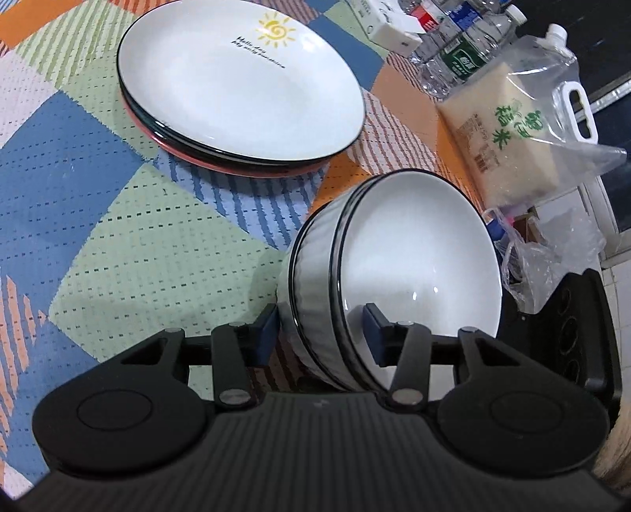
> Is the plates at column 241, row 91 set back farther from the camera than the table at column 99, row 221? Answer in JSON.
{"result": true}
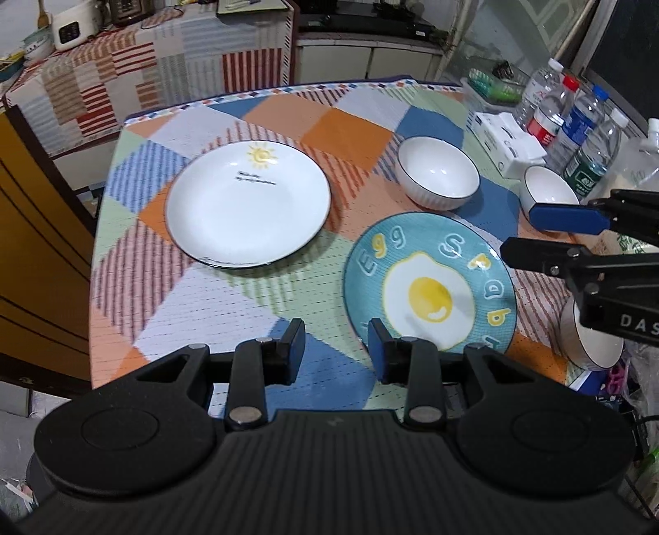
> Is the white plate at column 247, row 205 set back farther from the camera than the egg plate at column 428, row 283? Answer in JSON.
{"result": true}
